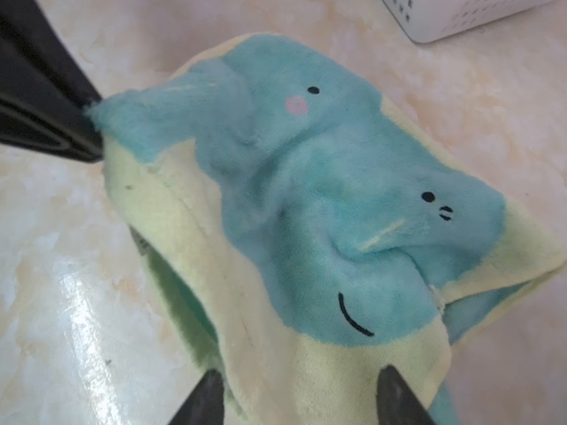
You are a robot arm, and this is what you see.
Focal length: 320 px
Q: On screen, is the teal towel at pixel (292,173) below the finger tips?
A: No.
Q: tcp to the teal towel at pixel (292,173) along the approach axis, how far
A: Looks like 0.127 meters.
